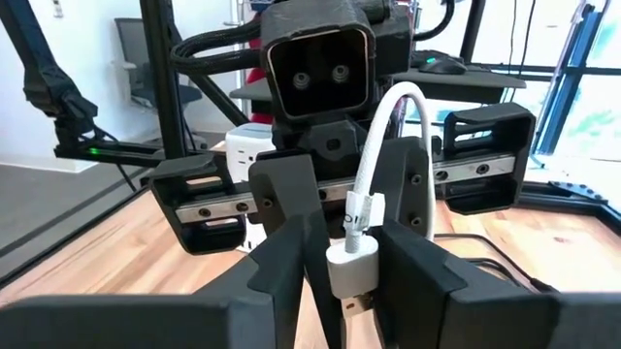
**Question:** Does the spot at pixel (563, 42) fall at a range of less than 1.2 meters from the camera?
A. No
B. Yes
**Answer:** A. No

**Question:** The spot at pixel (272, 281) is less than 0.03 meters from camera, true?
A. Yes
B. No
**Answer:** B. No

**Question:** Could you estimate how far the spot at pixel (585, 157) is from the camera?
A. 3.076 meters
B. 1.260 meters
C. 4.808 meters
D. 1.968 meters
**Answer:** A. 3.076 meters

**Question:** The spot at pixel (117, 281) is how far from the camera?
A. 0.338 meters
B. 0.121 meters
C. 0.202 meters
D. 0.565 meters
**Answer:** A. 0.338 meters

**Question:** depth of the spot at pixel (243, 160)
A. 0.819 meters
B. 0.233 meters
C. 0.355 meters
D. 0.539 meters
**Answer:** C. 0.355 meters

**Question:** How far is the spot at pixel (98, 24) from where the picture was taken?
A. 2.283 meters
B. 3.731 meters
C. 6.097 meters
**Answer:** A. 2.283 meters

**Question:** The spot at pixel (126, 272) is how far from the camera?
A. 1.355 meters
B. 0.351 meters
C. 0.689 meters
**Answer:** B. 0.351 meters

